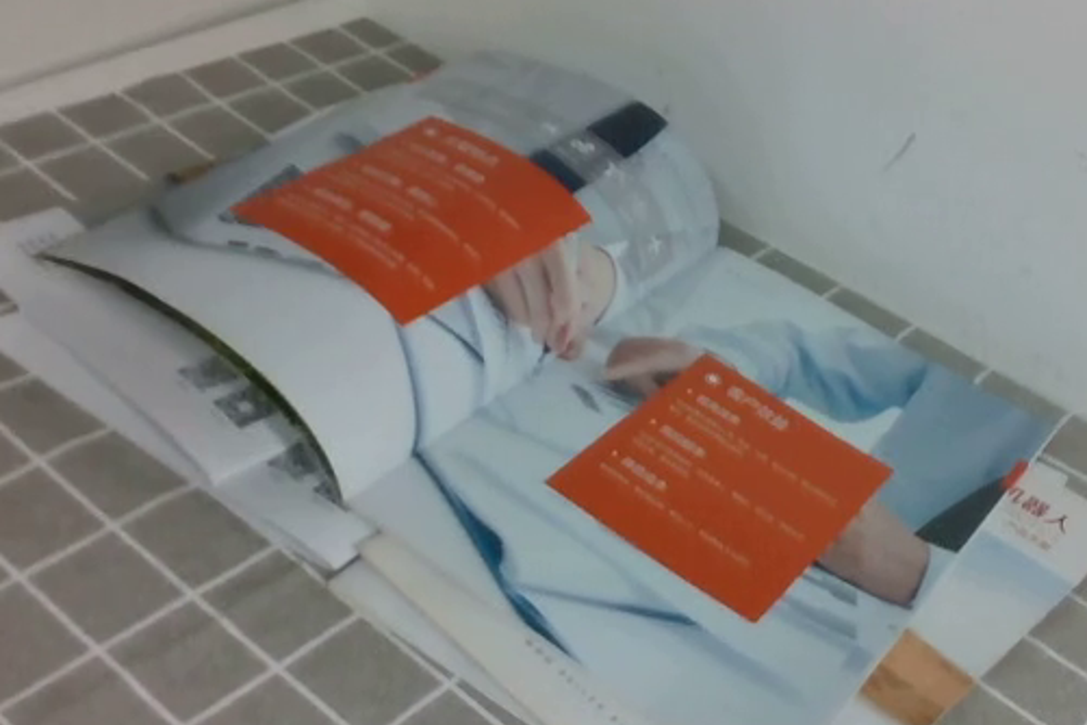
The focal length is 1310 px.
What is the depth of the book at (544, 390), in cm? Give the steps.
Physical size ≈ 40.2 cm
Edges: (239, 161), (957, 700)
Size in the image = √((957 − 239)² + (700 − 161)²) = 898 px
Depth = focal length × physical size / size in the image = 1310 × 40.2 / 898 = 58.6 cm
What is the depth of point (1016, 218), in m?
0.644
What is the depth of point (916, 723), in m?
0.501
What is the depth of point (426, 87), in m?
0.680
